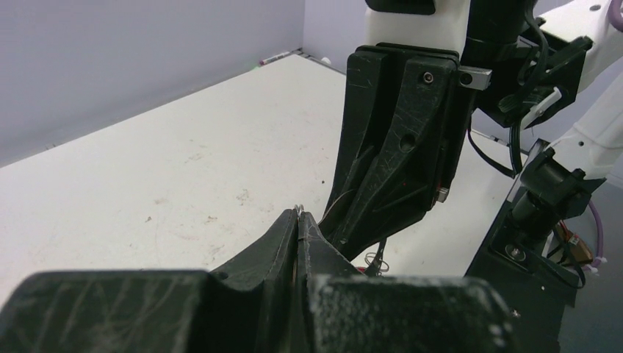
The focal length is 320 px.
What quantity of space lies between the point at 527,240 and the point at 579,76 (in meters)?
0.349

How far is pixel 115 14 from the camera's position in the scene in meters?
0.605

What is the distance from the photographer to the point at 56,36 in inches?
21.82

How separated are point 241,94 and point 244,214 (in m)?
0.393

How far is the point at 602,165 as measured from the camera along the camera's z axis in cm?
40.9

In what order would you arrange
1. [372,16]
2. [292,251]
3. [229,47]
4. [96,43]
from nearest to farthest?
[292,251]
[372,16]
[96,43]
[229,47]

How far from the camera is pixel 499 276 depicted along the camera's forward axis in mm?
471

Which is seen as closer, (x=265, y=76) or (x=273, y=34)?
(x=265, y=76)

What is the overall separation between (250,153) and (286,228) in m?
0.536

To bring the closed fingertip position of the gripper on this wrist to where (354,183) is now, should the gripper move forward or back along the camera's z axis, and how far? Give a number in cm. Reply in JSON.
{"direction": "forward", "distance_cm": 3.1}

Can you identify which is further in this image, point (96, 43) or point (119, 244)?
point (96, 43)

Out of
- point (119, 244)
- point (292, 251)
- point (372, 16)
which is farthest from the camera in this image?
point (119, 244)

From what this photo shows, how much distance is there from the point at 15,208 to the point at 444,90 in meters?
0.633

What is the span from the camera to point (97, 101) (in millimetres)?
665

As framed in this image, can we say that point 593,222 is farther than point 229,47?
No

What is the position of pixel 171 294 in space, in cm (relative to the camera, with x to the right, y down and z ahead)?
(-1.4, 1.2, 3.2)

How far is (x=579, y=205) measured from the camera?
44.7cm

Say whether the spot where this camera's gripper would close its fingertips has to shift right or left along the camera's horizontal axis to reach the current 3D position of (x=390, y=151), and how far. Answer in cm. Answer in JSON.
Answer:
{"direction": "right", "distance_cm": 4.9}

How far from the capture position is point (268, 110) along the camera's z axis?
2.471 ft

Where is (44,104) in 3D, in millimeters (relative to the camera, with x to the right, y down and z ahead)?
(-502, -143, 595)

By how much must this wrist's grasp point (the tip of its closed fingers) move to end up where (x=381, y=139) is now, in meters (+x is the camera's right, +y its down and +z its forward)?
(0.049, -0.042, 0.044)

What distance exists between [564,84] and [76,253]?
598mm

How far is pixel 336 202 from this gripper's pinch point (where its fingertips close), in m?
0.035

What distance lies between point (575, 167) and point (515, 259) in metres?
0.161

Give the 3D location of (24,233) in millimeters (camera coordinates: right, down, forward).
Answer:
(-420, 78, 463)

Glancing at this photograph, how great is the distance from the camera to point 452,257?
1.621 ft

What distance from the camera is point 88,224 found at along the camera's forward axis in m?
0.483
